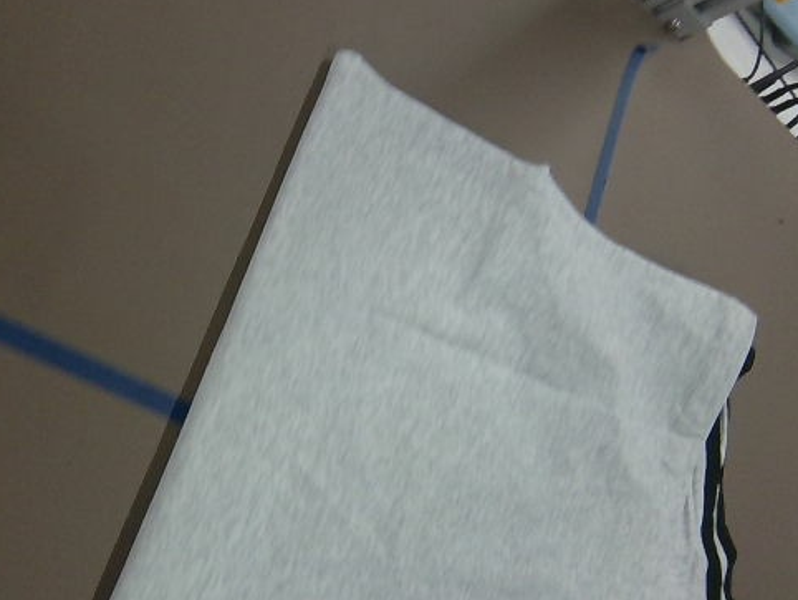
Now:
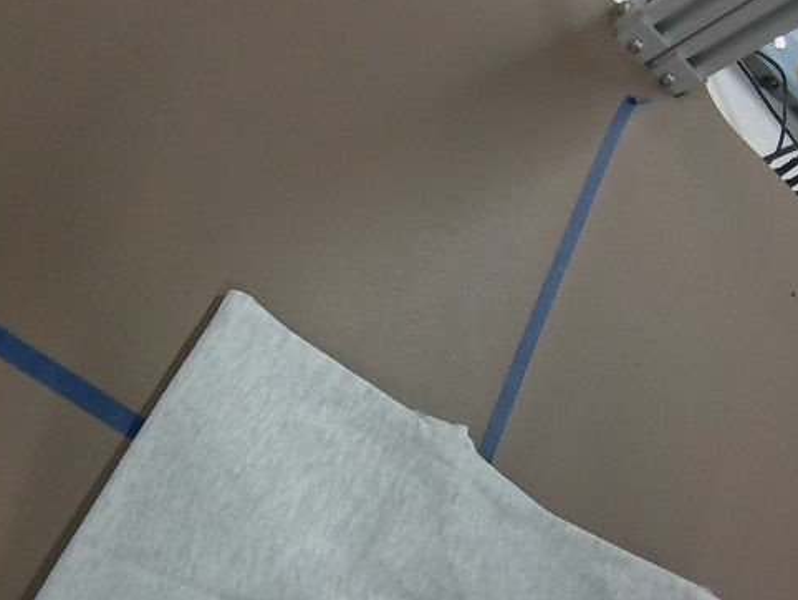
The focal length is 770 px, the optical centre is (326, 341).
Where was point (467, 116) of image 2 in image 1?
[498, 96]
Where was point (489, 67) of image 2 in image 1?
[513, 37]
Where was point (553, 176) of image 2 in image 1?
[578, 144]
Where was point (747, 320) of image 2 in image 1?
[744, 257]
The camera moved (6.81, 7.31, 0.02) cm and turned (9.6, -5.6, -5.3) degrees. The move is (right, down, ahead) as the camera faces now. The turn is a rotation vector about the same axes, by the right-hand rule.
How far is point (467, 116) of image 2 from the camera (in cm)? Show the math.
Same point in image 1: (498, 96)
Lens distortion: small
Without the rotation = (498, 96) rotated by (-9.6, 5.6, 5.3) degrees = (587, 247)
Disparity in y = 247 - 116 = 131 px
Pixels from centre = 247 - 341 = -94 px
Depth = (focal length × move down - pixels from centre × move ahead) / disparity = (770 × 7.31 - (-94) × 0.02) / 131 = (5628.7 - (-1.88)) / 131 = 5630.58 / 131 = 43.0 cm
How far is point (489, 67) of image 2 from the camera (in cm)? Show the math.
Same point in image 1: (513, 37)
Lens distortion: small
Without the rotation = (513, 37) rotated by (-9.6, 5.6, 5.3) degrees = (605, 193)
Disparity in y = 193 - 67 = 126 px
Pixels from centre = 193 - 341 = -148 px
Depth = (focal length × move down - pixels from centre × move ahead) / disparity = (770 × 7.31 - (-148) × 0.02) / 126 = (5628.7 - (-2.96)) / 126 = 5631.66 / 126 = 44.7 cm
